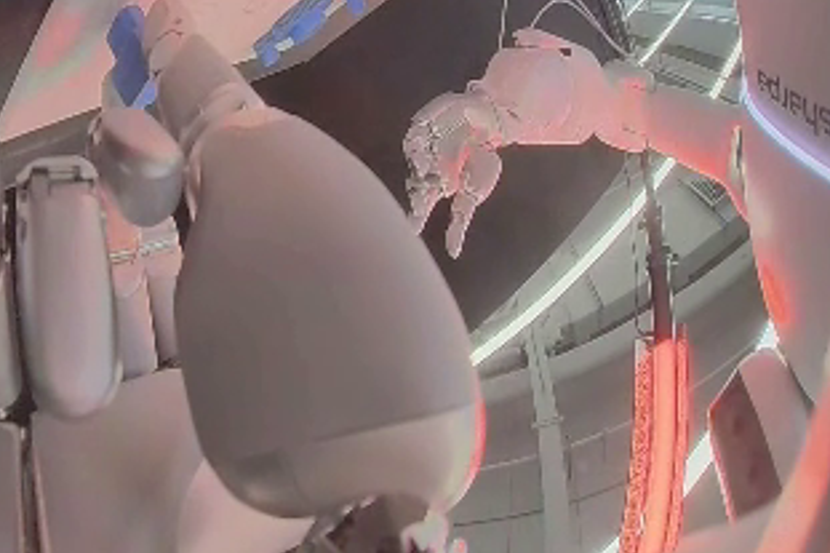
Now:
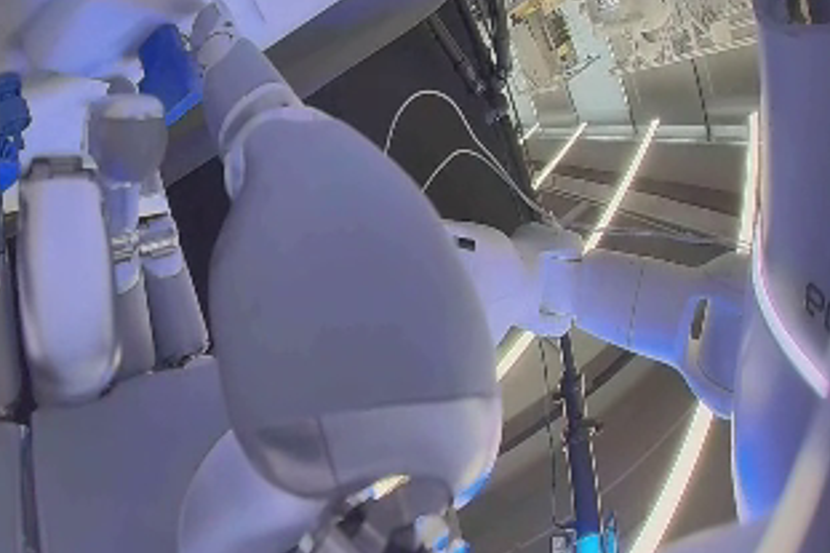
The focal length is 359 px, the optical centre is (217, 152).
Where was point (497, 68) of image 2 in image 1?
out of view
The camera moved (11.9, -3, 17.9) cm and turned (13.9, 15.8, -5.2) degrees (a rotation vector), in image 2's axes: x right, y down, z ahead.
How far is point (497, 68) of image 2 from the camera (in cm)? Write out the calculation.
Same point in image 1: out of view, so can't triangulate
Depth ~ 53.4 cm
